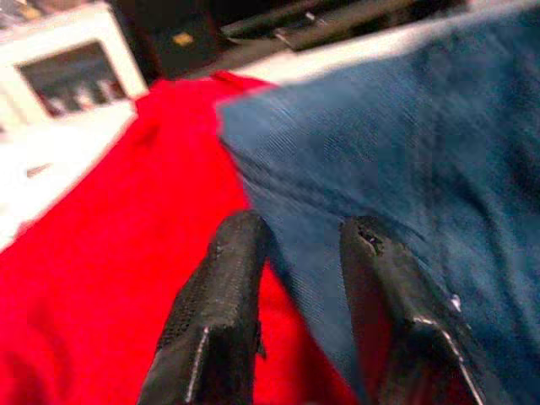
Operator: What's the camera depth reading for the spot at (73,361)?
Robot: 176 mm, roughly.
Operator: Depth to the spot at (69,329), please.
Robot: About 200 mm from the camera.
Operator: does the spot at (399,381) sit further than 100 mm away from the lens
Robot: no
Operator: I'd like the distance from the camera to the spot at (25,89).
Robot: About 977 mm.
